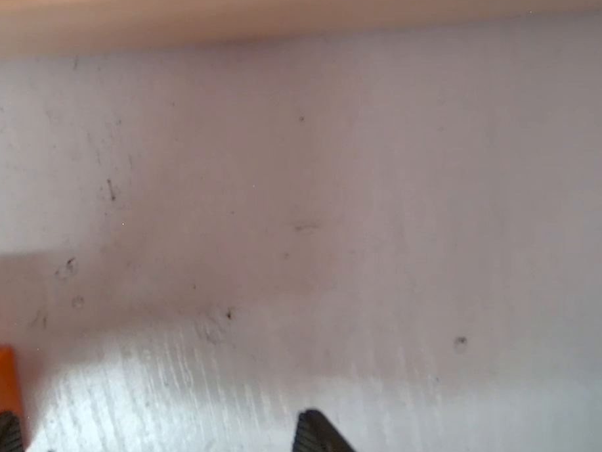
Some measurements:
foreground pick, the spot at pixel (153, 177) vs the spot at pixel (360, 338) ... The spot at pixel (153, 177)
sensor-to-spot at pixel (232, 81) distance ... 9.9 cm
depth reading for the spot at pixel (56, 175) ... 9.3 cm
the spot at pixel (312, 220) distance from lens ... 11.0 cm
distance camera to the spot at pixel (526, 163) ... 11.9 cm
camera-to-spot at pixel (319, 222) distance ... 11.1 cm
Euclidean the spot at pixel (153, 177)–the spot at pixel (56, 175) ... 2.4 cm
